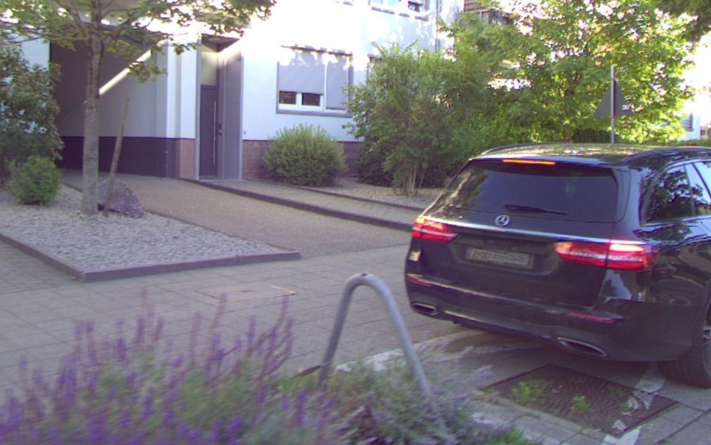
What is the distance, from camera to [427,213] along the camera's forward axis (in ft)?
17.1

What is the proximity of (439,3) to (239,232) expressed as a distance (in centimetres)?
1486

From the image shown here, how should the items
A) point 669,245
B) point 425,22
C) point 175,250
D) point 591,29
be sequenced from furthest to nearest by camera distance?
point 425,22 > point 591,29 > point 175,250 > point 669,245

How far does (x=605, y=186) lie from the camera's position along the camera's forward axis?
4.66 meters

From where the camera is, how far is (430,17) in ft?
73.4

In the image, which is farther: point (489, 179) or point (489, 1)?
point (489, 1)

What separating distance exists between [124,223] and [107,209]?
549 millimetres

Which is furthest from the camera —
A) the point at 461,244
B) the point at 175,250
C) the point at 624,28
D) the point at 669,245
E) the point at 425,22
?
the point at 425,22

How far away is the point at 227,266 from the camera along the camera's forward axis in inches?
308

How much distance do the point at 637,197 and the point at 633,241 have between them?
25 centimetres

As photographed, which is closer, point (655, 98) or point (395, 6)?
point (655, 98)

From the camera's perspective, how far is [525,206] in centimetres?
474

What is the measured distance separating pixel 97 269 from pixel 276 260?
2226mm

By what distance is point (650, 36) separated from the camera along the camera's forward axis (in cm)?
1889

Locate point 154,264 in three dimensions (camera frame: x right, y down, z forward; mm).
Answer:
(-2087, 430, 7405)

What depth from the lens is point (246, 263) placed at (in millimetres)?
8113

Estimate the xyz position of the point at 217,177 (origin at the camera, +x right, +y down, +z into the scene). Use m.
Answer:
(-3.24, -1.00, 16.76)

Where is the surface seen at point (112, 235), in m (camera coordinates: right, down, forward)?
(-2.96, 0.16, 8.64)

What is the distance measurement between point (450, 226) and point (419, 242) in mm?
267

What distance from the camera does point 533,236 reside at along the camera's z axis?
4.76 metres

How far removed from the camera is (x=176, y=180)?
15366 millimetres

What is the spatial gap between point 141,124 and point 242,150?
249 centimetres

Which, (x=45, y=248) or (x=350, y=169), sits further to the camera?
(x=350, y=169)
